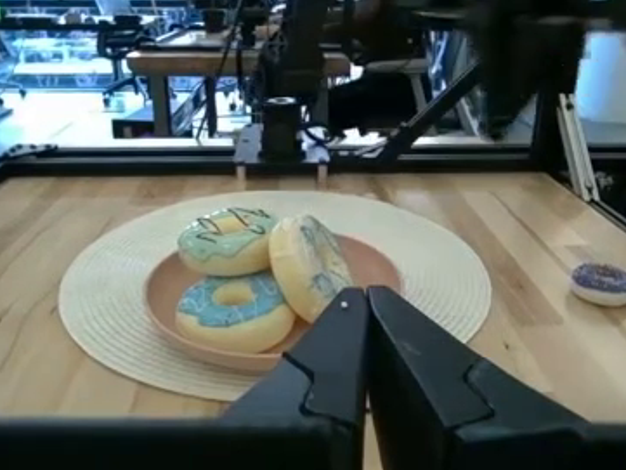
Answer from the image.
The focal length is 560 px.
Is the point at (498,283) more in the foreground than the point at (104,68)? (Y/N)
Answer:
Y
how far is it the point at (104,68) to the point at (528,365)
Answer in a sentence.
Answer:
The straight-line distance between the point at (104,68) and the point at (528,365) is 437.3 centimetres.
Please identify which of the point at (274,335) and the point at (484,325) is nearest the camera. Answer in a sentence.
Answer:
Of the point at (274,335) and the point at (484,325), the shallower in depth is the point at (274,335).
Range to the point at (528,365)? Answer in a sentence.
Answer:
Seen from the camera, the point at (528,365) lies at a depth of 38.1 centimetres.
